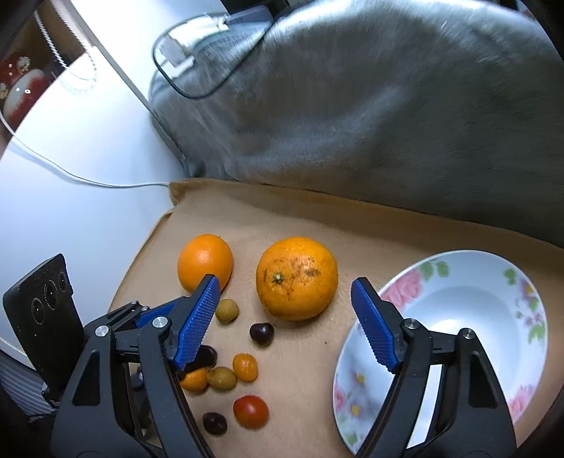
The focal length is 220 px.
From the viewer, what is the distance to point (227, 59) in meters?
0.144

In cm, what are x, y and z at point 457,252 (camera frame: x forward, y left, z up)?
(12.4, -13.2, -2.3)

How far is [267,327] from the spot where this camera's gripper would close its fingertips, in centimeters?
7.9

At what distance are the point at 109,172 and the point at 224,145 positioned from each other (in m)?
0.236

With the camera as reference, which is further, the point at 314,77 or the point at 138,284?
the point at 138,284

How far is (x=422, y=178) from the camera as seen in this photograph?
0.131 metres

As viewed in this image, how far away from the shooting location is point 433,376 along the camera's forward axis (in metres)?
0.103

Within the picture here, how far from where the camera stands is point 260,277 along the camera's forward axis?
173 mm

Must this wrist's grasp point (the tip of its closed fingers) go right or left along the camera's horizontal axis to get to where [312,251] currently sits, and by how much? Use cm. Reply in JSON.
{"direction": "right", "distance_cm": 2.1}

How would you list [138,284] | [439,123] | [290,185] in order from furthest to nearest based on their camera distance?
[138,284], [290,185], [439,123]

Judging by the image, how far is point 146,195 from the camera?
14.05 inches

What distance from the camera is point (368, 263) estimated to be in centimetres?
18.5

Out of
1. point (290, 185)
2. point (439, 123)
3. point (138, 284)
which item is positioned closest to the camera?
point (439, 123)

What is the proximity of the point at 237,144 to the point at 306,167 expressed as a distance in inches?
3.50

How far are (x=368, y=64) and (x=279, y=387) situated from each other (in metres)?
0.253

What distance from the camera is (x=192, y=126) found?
0.938 ft

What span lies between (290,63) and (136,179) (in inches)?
13.82

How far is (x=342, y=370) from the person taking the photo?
0.122 metres

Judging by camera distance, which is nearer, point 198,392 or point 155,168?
point 198,392

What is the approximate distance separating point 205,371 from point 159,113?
0.381 meters

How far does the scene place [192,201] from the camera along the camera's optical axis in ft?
1.246

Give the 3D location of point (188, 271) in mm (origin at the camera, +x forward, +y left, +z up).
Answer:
(215, 103, -53)

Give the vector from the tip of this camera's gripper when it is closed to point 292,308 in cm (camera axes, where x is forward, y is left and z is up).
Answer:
(2.5, -0.6, -2.8)

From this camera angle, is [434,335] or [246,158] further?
[246,158]

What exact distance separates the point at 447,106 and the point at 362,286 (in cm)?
11.0

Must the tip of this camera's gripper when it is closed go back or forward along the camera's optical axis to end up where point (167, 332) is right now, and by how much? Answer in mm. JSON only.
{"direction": "back", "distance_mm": 63}

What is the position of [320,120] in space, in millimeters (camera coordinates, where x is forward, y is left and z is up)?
(149, -28, 77)
